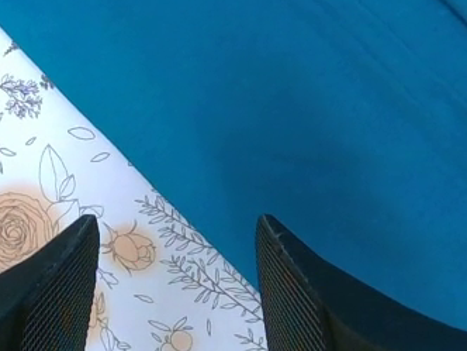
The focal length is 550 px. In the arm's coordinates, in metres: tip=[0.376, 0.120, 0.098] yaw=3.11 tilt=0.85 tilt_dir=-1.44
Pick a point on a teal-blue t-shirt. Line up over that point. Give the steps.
Teal-blue t-shirt: at (346, 24)
Spot straight below the gripper: (215, 196)
Error right in the image ≈ 0.052 m
Error up in the image ≈ 0.069 m
Image right, in the arm's axes = (cos(yaw), sin(yaw)) = (cos(3.11), sin(3.11)) = (-1.000, 0.032)
Image up, in the arm's axes = (-sin(yaw), cos(yaw)) = (-0.032, -1.000)
Move = error right * image right + error up * image up = 0.052 * (-1.000, 0.032) + 0.069 * (-0.032, -1.000) = (-0.054, -0.067) m
New position = tip + move = (0.376, 0.120) + (-0.054, -0.067) = (0.322, 0.053) m
Distance to move = sqrt((-0.054)^2 + (-0.067)^2) = 0.086 m
Lined up already (within 0.02 m)? 0.086 >= 0.02, so no
